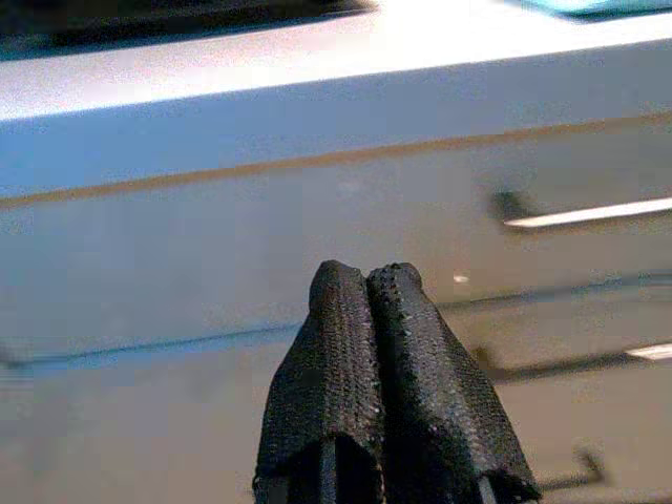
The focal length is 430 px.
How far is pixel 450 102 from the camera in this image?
21.4 cm

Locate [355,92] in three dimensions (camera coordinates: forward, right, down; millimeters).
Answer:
(205, 10, -77)

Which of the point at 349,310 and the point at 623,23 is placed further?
the point at 623,23

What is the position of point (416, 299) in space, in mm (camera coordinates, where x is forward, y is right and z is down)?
(80, 15, 9)

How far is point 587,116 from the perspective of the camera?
0.752 feet

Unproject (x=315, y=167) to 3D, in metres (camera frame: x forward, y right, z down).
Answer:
(0.230, -0.011, -0.045)

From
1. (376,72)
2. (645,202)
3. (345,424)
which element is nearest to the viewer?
(345,424)

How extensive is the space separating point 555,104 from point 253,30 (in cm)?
21.7

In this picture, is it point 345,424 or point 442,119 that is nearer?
point 345,424

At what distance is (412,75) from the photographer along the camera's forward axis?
20.4 cm

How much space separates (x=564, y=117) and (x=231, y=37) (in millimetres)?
225

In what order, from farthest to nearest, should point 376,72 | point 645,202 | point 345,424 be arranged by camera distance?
point 645,202, point 376,72, point 345,424

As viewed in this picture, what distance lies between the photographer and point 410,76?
0.20 meters

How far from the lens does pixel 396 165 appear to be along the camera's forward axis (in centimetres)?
23.5

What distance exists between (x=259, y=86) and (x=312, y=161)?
0.153 ft

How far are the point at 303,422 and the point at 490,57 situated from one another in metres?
0.20

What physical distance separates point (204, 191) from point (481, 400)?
20.1cm

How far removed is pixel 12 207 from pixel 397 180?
0.21m

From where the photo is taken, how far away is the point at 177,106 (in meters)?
0.20

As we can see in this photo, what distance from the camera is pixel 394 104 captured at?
211 mm

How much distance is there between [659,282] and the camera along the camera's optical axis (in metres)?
0.32

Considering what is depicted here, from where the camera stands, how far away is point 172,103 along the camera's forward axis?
0.20 m

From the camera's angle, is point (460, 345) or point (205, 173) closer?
point (460, 345)
